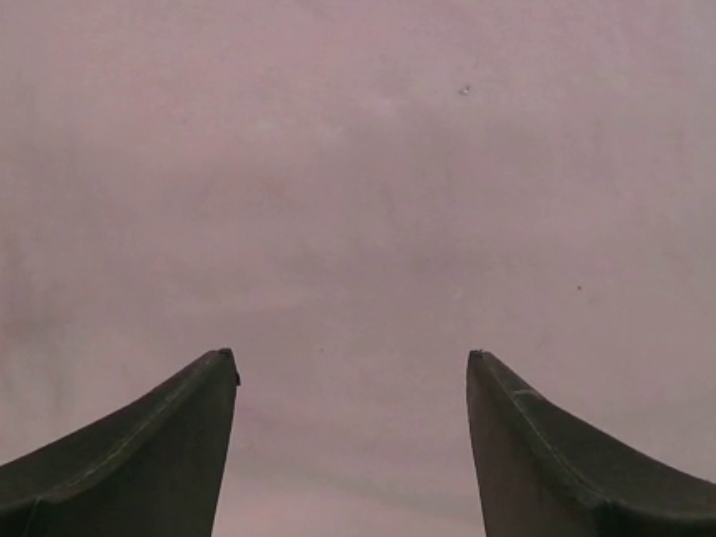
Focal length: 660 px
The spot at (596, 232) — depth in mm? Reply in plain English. Approximately 254 millimetres.
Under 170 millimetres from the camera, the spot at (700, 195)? No.
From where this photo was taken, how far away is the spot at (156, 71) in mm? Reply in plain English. Around 219 millimetres.
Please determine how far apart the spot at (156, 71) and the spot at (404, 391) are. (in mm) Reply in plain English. Roughly 145 millimetres.
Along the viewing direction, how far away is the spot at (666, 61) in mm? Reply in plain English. Its depth is about 246 millimetres.
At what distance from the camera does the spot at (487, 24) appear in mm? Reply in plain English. Estimated at 233 millimetres.
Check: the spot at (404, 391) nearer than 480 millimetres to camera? Yes.
